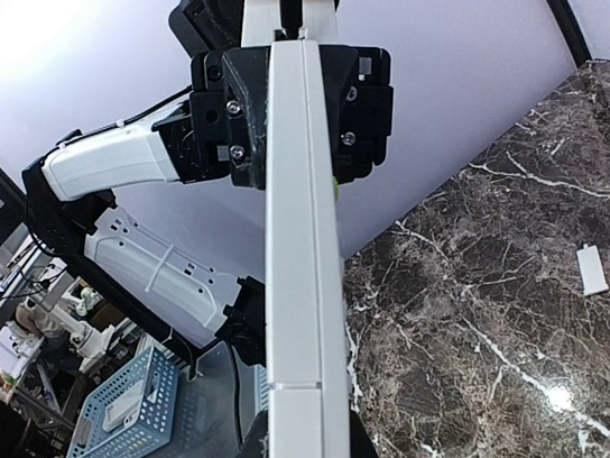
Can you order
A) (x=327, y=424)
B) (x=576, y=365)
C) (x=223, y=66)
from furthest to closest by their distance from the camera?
(x=576, y=365), (x=223, y=66), (x=327, y=424)

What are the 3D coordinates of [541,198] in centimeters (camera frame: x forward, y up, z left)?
(43.6, 4.1, -30.8)

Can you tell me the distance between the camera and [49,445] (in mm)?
2009

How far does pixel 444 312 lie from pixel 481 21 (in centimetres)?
49.3

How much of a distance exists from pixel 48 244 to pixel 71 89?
0.274 m

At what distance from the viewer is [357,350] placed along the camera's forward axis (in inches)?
18.73

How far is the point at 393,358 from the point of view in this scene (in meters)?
0.428

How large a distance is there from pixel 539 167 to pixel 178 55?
0.556 meters

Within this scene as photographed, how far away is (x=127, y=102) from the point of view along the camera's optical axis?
0.538 meters

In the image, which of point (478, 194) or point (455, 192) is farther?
point (455, 192)

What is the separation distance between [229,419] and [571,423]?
0.467 metres

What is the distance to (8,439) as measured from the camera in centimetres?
165.6

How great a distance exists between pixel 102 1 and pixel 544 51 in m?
0.772

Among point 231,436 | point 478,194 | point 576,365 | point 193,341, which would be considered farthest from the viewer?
point 193,341

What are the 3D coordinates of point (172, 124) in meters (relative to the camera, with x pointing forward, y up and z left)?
(0.279, 0.081, 0.103)

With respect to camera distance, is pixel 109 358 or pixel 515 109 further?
pixel 109 358

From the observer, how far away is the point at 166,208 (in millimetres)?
626

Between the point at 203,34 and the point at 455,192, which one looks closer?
the point at 203,34

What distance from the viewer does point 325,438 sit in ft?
0.207

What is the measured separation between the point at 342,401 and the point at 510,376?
12.75 inches

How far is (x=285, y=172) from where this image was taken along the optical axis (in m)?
0.089

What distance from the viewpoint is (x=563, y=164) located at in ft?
1.456

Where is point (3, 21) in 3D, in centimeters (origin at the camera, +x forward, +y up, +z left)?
(44.0, 34.7, 50.4)
